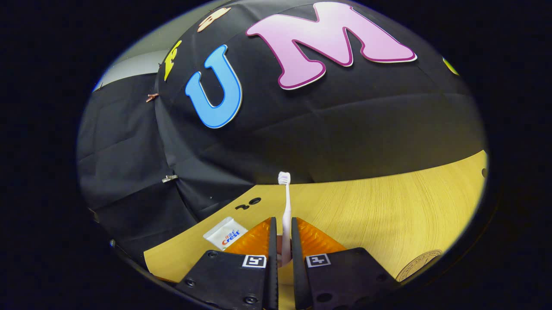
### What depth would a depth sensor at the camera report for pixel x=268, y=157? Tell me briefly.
Its depth is about 48.7 cm.

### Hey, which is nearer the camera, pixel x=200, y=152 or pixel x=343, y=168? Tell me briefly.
The nearer one is pixel x=343, y=168.

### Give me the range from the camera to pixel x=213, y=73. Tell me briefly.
Looks like 34.7 cm.

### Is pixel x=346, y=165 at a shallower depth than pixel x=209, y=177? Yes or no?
yes

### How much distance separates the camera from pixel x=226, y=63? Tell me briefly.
I'd say 30.7 cm.

